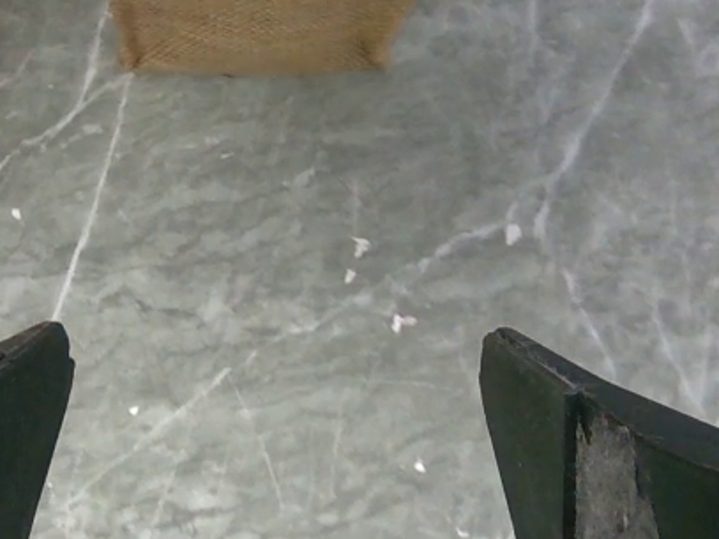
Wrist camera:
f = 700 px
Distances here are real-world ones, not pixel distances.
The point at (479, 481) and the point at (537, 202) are 14.1 centimeters apart.
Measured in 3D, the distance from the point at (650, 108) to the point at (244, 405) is 26.4 centimeters.
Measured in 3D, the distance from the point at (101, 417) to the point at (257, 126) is 15.7 centimeters.
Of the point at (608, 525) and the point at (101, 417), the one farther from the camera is the point at (101, 417).
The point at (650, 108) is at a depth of 38.2 centimeters.
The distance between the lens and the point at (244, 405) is 31.9 centimeters.
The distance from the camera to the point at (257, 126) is 34.3 centimeters.
